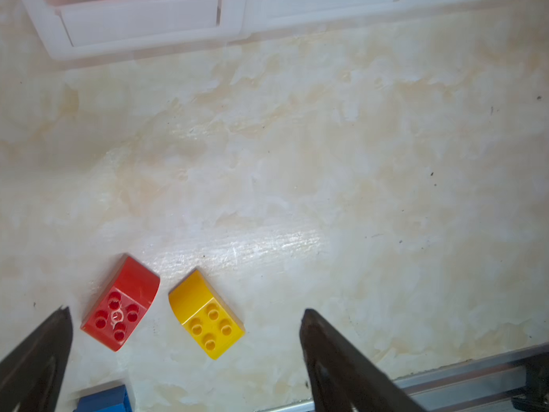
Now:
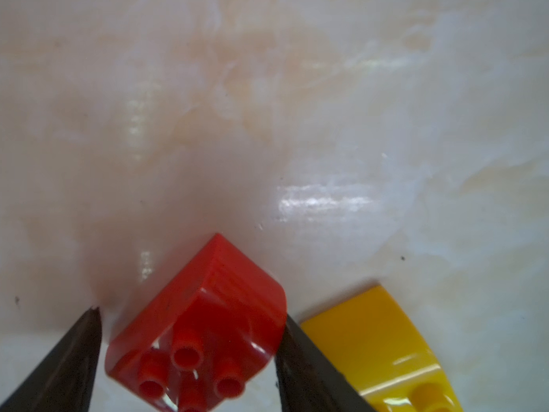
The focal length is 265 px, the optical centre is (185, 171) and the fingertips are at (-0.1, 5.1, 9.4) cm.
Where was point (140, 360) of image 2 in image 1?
[93, 315]
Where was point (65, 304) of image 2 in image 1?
[58, 303]
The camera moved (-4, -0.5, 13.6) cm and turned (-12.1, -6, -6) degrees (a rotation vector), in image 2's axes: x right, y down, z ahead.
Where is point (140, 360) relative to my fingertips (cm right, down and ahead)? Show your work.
Match in image 1: (93, 315)
Lens distortion: small
Corrected for the turn = (93, 315) rotated by (12.1, 6, 6) degrees = (119, 238)
Shift in y = 238 - 360 = -122 px
Pixels from centre = 238 - 171 = 67 px
Depth = (focal length * move down - pixels from centre * move ahead) / shift = (265 * (-0.5) - 67 * 13.6) / (-122) = (-132.5 - 911.2) / (-122) = -1043.7 / (-122) = 8.6 cm
Right of the camera: about -1.5 cm
Down from the camera: about 5.8 cm
Offset = (right, down, depth) - fingertips = (-1.5, 5.8, 8.6) - (-0.1, 5.1, 9.4) = (-1.4, 0.7, -0.8) cm
Between the fingers? yes
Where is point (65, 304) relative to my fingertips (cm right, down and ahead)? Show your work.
Match in image 1: (58, 303)
Lens distortion: small
Corrected for the turn = (58, 303) rotated by (12.1, 6, 6) degrees = (89, 224)
Shift in y = 224 - 304 = -80 px
Pixels from centre = 224 - 171 = 53 px
Depth = (focal length * move down - pixels from centre * move ahead) / shift = (265 * (-0.5) - 53 * 13.6) / (-80) = (-132.5 - 720.8) / (-80) = -853.3 / (-80) = 10.7 cm
Right of the camera: about -4.8 cm
Down from the camera: about 5.1 cm
Offset = (right, down, depth) - fingertips = (-4.8, 5.1, 10.7) - (-0.1, 5.1, 9.4) = (-4.7, 0.0, 1.3) cm
Between the fingers? maybe
